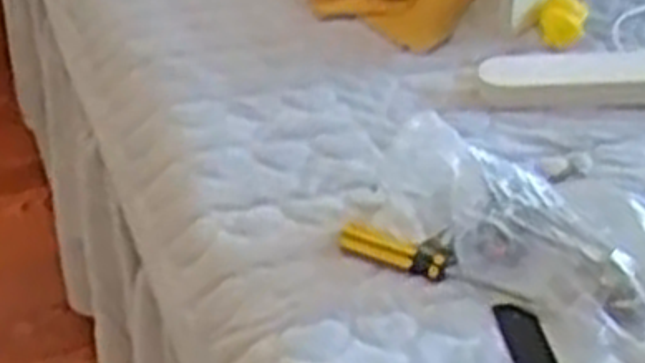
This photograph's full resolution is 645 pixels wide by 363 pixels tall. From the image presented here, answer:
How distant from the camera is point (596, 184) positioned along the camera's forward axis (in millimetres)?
850

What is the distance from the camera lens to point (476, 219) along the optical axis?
2.540ft

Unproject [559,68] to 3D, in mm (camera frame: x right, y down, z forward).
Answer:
(169, -81, 943)

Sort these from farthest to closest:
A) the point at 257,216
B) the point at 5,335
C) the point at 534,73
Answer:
the point at 5,335 → the point at 534,73 → the point at 257,216

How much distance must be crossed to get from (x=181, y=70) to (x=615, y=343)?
403 mm

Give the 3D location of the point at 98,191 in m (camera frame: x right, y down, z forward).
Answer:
(-0.176, 0.008, 1.033)

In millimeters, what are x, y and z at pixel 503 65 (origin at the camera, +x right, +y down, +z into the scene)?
(132, -85, 961)

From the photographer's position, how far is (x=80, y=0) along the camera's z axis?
109.3cm

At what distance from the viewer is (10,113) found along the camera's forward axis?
1601mm

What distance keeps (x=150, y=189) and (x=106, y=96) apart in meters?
0.133

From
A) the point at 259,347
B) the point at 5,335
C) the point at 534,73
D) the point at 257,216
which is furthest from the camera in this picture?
the point at 5,335

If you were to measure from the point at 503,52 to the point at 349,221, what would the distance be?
21.2 cm

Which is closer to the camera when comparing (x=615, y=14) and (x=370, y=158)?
(x=370, y=158)

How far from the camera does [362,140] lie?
2.982ft

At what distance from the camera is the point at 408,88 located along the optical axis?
0.963 meters

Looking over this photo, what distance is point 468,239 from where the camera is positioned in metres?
0.781

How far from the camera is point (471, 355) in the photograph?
73.4 centimetres

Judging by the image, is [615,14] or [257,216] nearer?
[257,216]

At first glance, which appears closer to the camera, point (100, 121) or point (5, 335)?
point (100, 121)

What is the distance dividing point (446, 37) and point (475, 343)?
1.095ft

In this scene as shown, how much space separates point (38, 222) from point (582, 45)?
29.43 inches

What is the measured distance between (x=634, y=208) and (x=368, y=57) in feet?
0.879

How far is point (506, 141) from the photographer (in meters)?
0.905
